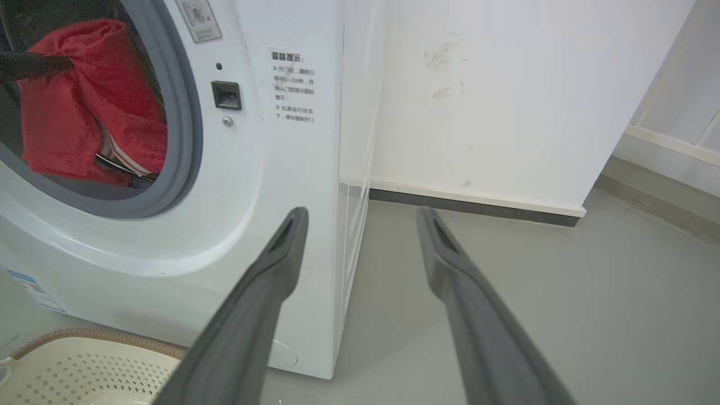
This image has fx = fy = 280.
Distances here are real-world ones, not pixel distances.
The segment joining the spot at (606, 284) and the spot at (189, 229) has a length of 0.95 m.
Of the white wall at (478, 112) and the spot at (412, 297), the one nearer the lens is the spot at (412, 297).
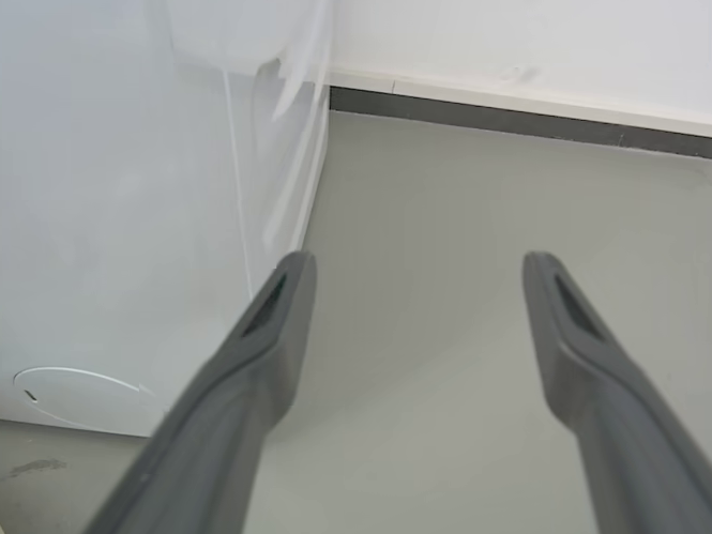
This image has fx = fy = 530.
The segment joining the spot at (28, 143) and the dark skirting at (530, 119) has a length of 0.78 m.
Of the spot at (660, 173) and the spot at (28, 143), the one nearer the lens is the spot at (28, 143).
